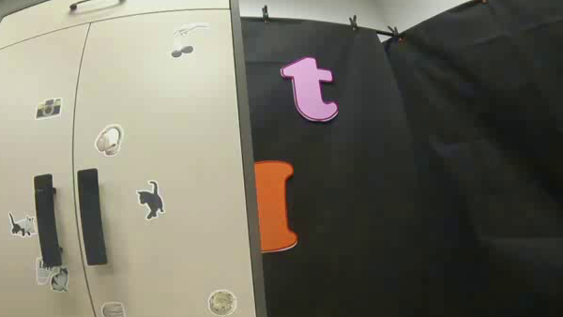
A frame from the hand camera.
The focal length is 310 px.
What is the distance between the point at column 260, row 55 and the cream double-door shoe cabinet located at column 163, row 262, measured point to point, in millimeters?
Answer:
Estimated: 817 mm.
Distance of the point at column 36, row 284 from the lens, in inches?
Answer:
Approximately 12.7 in.
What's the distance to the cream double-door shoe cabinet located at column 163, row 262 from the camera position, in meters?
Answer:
The cream double-door shoe cabinet located at column 163, row 262 sits about 0.388 m away.
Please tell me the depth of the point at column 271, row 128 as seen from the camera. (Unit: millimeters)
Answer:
Roughly 923 mm.
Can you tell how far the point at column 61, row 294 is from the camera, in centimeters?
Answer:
Somewhere near 33.3 cm.
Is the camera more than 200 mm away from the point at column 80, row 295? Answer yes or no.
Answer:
yes
